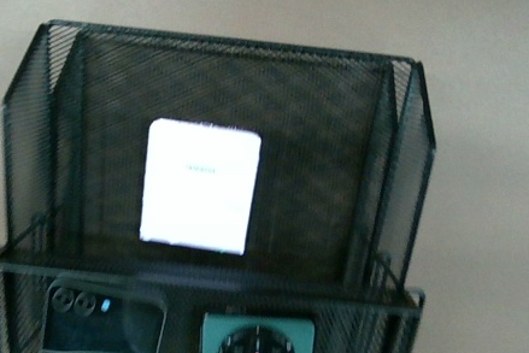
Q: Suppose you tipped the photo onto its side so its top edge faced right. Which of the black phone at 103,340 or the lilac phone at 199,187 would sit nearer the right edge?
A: The lilac phone.
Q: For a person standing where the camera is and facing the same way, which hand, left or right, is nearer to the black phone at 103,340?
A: Left.
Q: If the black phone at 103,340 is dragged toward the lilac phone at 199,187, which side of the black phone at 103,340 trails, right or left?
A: Left.
